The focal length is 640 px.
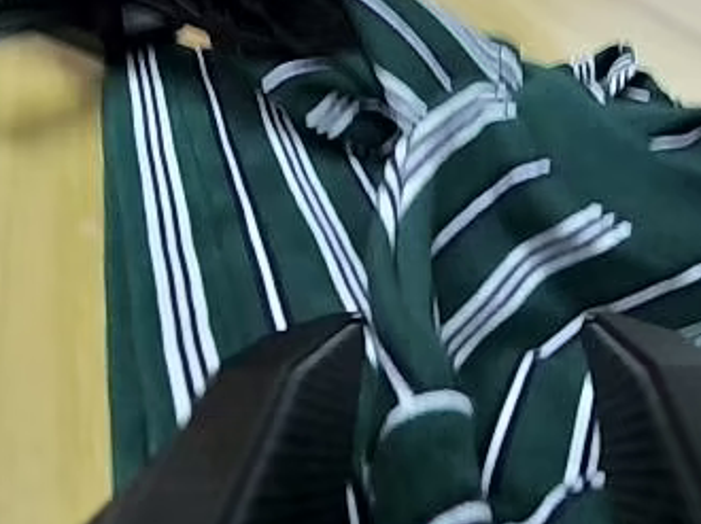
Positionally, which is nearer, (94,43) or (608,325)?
(608,325)

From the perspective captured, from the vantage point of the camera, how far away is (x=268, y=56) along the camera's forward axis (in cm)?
22.1

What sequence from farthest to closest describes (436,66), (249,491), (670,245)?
1. (436,66)
2. (670,245)
3. (249,491)

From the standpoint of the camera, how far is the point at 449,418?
106mm

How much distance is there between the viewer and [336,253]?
16.3cm

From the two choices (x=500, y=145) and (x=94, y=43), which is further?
(x=94, y=43)

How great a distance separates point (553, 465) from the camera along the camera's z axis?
0.119 meters

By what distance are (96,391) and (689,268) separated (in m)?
0.126

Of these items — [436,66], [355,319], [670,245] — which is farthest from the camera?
[436,66]

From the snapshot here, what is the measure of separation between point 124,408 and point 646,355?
9.8 cm

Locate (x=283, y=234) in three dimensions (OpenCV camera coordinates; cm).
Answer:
(-1.6, -0.7, 16.9)

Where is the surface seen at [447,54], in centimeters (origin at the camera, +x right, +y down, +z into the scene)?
(2.8, -6.1, 18.6)

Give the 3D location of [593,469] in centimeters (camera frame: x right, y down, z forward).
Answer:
(4.7, 4.1, 11.9)

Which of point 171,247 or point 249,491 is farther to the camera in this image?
point 171,247

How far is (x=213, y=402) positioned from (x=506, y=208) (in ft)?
0.295

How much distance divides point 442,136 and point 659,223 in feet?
0.180

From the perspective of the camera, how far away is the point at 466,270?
144 mm

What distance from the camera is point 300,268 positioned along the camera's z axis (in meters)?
0.159

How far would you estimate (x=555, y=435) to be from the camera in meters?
0.124

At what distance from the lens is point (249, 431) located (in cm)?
7.2

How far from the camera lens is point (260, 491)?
6.6 centimetres

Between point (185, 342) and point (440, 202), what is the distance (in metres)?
0.062
